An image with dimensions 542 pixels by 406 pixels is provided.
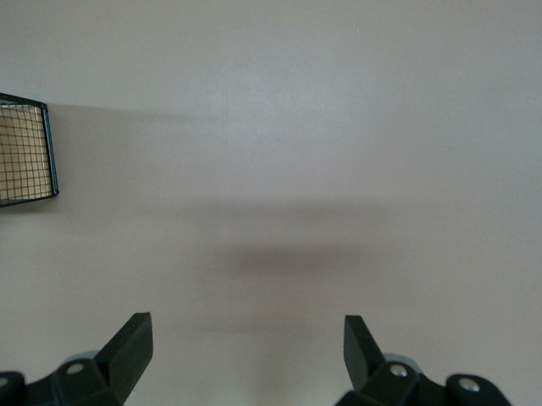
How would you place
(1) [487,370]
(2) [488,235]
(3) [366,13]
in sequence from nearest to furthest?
(3) [366,13], (2) [488,235], (1) [487,370]

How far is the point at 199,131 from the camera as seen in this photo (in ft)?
1.781

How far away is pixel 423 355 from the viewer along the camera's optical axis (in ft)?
1.982

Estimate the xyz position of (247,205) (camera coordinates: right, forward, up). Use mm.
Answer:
(-44, 562, -1)

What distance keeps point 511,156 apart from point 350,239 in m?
0.302

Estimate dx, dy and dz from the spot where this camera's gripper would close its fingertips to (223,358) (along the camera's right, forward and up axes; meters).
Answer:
(-0.083, 0.447, -0.229)

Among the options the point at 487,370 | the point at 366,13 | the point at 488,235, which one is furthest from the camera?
the point at 487,370

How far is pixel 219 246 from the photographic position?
0.575 m

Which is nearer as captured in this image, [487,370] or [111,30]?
[111,30]

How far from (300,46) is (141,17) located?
0.255 metres

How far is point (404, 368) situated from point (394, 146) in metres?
0.489

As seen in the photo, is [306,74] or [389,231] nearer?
[306,74]

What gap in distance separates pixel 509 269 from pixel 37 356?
0.882m

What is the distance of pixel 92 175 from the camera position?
0.558 meters

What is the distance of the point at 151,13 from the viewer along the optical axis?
0.513 metres

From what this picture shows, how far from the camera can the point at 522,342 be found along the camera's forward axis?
59.7 centimetres

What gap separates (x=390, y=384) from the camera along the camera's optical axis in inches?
3.87

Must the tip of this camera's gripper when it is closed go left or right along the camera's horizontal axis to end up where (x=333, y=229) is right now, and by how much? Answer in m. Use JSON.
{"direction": "right", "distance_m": 0.114}

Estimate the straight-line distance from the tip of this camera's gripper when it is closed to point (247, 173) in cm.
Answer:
40.6

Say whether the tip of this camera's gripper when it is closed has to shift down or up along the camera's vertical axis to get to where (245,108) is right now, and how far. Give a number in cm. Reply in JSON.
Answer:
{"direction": "up", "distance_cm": 21.6}

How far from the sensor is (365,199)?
55.7cm

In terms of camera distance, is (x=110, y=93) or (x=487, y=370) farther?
(x=487, y=370)

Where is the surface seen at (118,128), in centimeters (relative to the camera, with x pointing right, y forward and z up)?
(-25.7, 54.4, 12.7)

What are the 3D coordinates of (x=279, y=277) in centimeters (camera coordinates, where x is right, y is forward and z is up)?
(1.2, 58.3, -13.1)

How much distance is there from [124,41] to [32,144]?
222mm

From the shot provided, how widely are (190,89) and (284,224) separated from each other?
10.71 inches

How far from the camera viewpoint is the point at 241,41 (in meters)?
0.518
